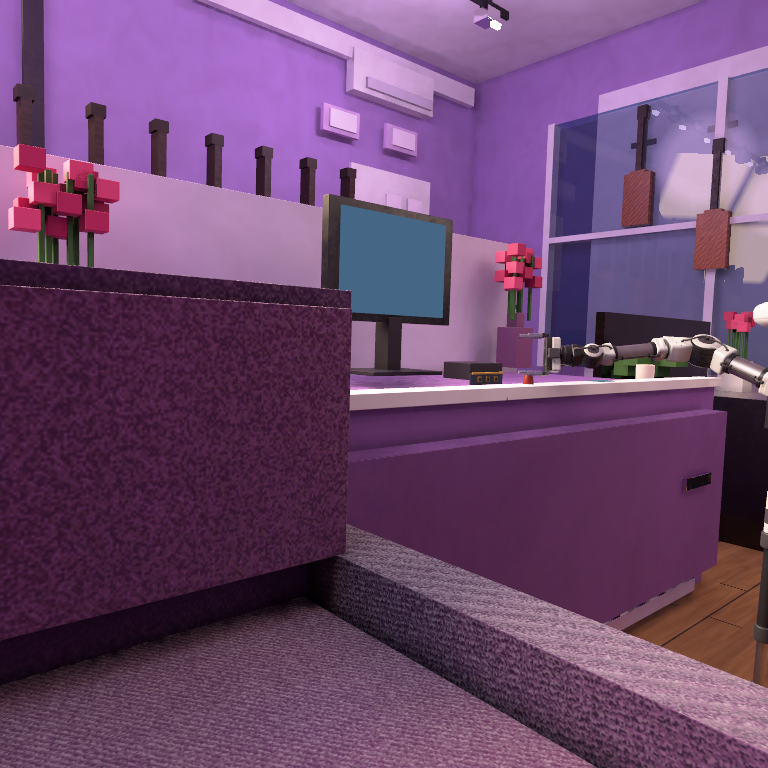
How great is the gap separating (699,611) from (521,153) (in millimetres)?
5668

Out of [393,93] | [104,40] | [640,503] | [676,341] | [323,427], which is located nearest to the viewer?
[323,427]

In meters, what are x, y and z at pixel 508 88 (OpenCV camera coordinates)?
(1.423, -3.377, 7.227)

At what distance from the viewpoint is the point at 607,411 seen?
2370mm

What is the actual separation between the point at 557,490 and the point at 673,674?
1.197 meters

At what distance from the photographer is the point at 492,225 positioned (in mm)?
7449

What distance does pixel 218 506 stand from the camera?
1014mm

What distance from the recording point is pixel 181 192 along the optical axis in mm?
2391

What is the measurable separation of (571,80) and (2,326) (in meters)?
7.033

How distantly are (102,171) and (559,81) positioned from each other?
5890 mm

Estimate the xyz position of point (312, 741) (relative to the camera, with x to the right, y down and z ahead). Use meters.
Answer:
(-0.090, 0.449, 0.795)

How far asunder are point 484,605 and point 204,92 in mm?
5489

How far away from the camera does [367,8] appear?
591.5 centimetres

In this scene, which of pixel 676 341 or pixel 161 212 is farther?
pixel 161 212

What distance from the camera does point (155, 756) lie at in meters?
0.758

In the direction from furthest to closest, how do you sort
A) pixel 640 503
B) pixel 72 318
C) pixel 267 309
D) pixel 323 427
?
1. pixel 640 503
2. pixel 323 427
3. pixel 267 309
4. pixel 72 318

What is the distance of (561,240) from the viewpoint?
6.571m

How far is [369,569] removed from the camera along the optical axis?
1117 millimetres

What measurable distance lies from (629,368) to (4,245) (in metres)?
3.585

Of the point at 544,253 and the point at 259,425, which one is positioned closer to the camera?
the point at 259,425

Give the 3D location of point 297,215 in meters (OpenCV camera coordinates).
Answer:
(-0.374, -0.728, 2.733)

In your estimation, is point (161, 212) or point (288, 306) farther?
point (161, 212)

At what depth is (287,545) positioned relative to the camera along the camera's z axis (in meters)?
1.107
